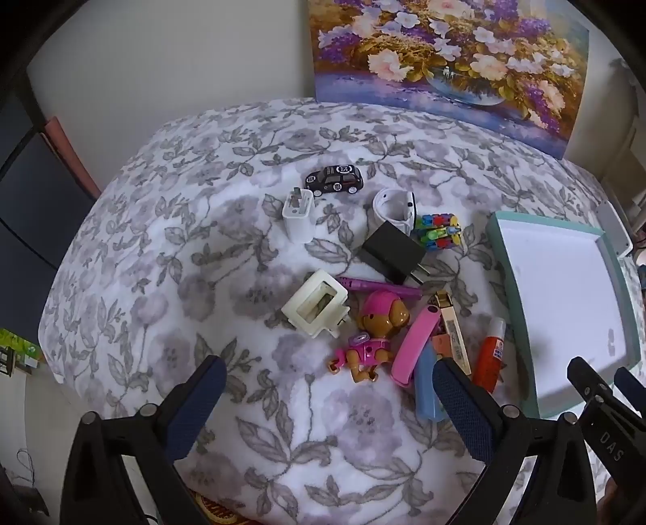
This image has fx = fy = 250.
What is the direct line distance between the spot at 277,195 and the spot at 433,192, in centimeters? ~20.1 cm
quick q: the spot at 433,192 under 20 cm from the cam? No
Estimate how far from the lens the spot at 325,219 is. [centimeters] ~27.7 cm
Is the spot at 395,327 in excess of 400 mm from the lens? No
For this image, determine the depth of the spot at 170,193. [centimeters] ~33.6 cm
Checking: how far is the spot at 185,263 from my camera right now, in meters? ~0.267 m
